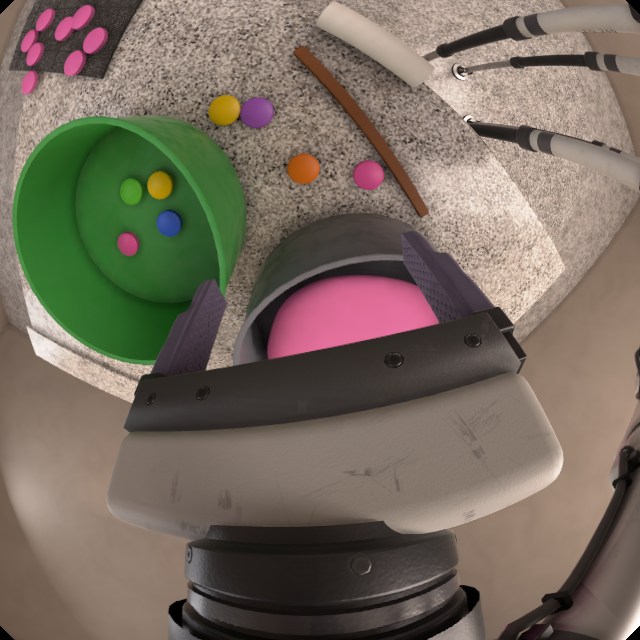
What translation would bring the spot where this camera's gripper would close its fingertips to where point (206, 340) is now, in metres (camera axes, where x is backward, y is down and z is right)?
(0.022, 0.040, -0.051)

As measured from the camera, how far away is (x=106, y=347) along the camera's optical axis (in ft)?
1.619

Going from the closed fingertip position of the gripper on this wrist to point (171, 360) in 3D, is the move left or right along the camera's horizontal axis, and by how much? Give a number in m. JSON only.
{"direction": "left", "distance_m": 0.056}

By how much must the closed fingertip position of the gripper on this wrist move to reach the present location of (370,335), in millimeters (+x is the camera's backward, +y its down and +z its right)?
(-419, 63, 116)

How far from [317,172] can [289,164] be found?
0.191 ft

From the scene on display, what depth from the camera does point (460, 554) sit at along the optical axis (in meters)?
1.524

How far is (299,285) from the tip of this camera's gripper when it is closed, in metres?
0.519

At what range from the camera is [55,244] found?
1.317ft

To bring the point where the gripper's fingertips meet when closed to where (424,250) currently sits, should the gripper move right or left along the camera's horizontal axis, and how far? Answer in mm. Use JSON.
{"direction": "right", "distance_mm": 57}

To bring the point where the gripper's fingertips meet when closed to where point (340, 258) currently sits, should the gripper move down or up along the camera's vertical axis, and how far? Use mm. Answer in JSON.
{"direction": "up", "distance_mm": 65}

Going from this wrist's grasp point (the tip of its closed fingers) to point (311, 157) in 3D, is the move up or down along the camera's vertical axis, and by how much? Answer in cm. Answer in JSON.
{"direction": "up", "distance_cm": 28.8}

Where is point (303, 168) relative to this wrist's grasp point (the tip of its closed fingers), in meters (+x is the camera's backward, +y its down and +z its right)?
(-0.319, -0.270, -0.026)

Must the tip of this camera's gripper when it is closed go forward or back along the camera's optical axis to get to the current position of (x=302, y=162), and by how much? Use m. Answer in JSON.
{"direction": "forward", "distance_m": 0.310}

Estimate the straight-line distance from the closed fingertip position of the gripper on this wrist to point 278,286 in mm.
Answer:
288

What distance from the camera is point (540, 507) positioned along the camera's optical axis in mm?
1197

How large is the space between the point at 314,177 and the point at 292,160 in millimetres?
57

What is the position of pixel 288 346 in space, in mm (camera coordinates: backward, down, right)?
(-599, 60, -71)

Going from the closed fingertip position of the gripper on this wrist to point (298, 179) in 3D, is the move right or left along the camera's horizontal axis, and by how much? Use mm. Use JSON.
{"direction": "left", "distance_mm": 36}

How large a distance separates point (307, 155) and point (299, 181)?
0.186 ft

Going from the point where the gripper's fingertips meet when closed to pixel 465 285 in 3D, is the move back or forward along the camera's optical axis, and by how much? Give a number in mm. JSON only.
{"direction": "back", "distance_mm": 58}
